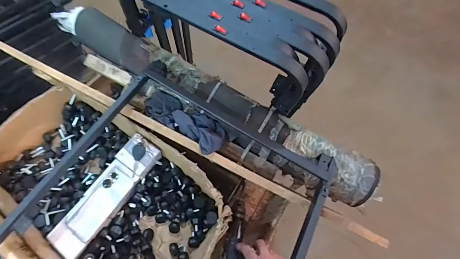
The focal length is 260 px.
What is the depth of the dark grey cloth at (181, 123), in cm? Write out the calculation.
Edge pixels: (150, 96), (222, 146)
Physical span ≈ 21.9 cm
Span in the image = sqrt((222 - 150)^2 + (146 - 96)^2) = 88 px
Depth = focal length * physical span / span in the image = 260 * 21.9 / 88 = 64.7 cm
